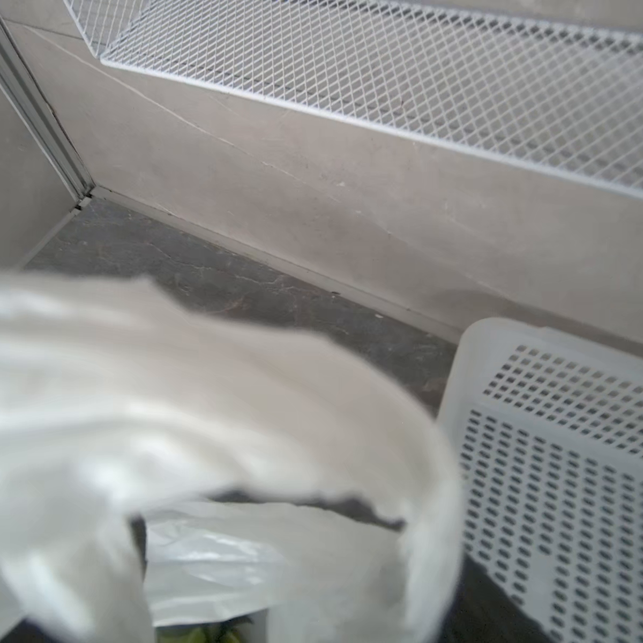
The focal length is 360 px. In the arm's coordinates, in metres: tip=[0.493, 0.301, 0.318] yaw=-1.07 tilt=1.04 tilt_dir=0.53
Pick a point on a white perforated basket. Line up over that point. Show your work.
White perforated basket: at (642, 483)
Where the gripper would land: (299, 558)
Gap right in the image ≈ 0.338 m
Gap up in the image ≈ 0.061 m
Image right, in the arm's axes = (cos(yaw), sin(yaw)) = (cos(-1.07), sin(-1.07)) = (0.480, -0.877)
Image up, in the arm's axes = (-sin(yaw), cos(yaw)) = (0.877, 0.480)
Move = gap right × image right + gap up × image up = 0.338 × (0.480, -0.877) + 0.061 × (0.877, 0.480) = (0.216, -0.267) m
Goal = tip + move = (0.493, 0.301) + (0.216, -0.267) = (0.709, 0.034) m
Distance to move = √(0.216² + (-0.267)²) = 0.343 m
Lined up before the move (within 0.02 m)? 0.343 ≥ 0.02, so no
